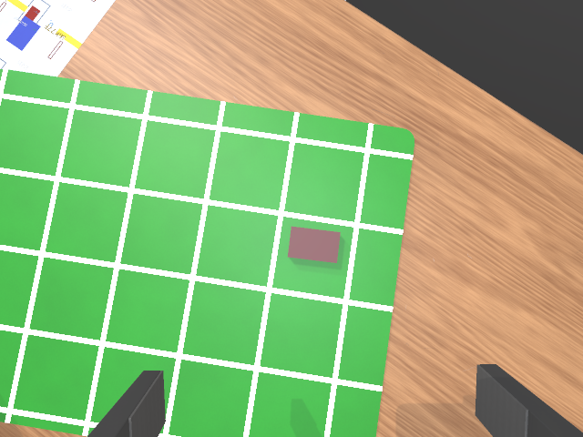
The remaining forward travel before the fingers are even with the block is 4.6 in.
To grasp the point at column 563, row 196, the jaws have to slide right.
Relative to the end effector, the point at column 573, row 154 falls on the right.
